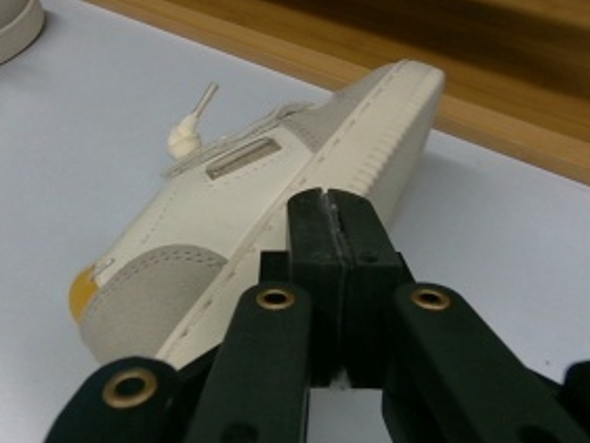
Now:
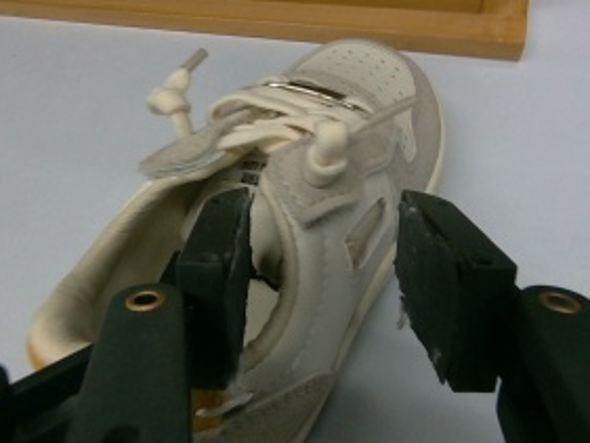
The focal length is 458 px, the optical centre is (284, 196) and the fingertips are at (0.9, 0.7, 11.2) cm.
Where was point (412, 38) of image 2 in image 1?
[534, 153]
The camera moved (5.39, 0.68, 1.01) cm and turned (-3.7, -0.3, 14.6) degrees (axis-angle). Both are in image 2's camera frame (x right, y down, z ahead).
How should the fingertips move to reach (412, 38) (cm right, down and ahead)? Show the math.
Same point in image 1: (534, 153)
Lens distortion: small
Without the rotation = (534, 153) rotated by (3.7, 0.3, -14.6) degrees = (517, 60)
Parallax in x = 517 − 412 = 105 px
Pixels from centre = 517 − 284 = 233 px
Depth = (focal length × move right − pixels from centre × move ahead) ÷ parallax = (458 × 5.39 − 233 × 1.01) ÷ 105 = (2468.62 − 235.33) ÷ 105 = 2233.29 ÷ 105 = 21.3 cm
Right of the camera = (x − centre x) × depth ÷ focal length = (412 − 284) × 21.3 ÷ 458 = 6.0 cm
Down from the camera = (y − centre y) × depth ÷ focal length = (38 − 196) × 21.3 ÷ 458 = -7.3 cm
From the fingertips = (right, down, depth) − fingertips = (6.0, -7.3, 21.3) − (0.9, 0.7, 11.2) = (5.1, -8.0, 10.1) cm
Between the fingers? no
